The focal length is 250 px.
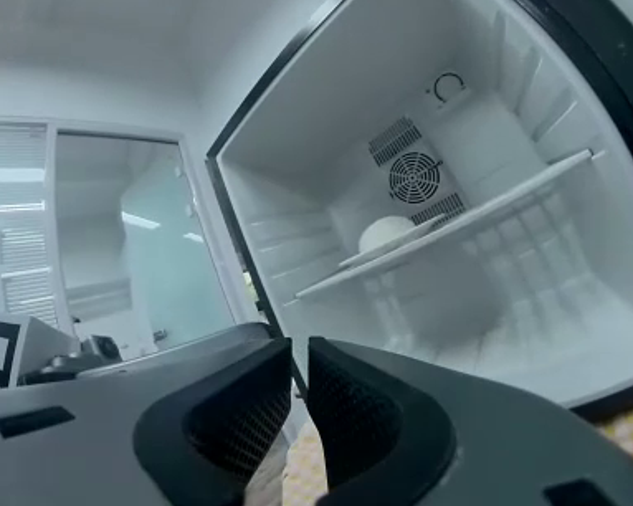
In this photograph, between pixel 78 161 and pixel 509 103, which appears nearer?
pixel 509 103

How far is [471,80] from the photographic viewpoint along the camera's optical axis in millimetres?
280

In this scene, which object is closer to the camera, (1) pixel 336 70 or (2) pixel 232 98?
(1) pixel 336 70

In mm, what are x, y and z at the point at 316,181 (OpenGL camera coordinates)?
(1, 141, -479)

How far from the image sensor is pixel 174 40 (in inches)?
65.45

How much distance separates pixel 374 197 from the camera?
421mm

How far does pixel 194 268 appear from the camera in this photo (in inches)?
59.36

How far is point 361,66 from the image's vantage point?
10.26 inches

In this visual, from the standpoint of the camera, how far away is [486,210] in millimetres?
195

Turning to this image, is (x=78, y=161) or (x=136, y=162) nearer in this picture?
(x=78, y=161)

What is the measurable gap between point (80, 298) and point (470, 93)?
5.316 ft

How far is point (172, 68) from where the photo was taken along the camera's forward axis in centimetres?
171.4

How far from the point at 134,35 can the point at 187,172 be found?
156.6 cm

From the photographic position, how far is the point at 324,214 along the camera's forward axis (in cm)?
46.7

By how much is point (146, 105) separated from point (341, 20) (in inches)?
80.51

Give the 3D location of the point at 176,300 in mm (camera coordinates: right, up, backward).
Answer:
(-831, -299, -1371)

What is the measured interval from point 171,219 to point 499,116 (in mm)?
1725

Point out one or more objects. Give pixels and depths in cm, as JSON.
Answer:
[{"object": "plate", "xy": [417, 230], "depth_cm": 29.8}]
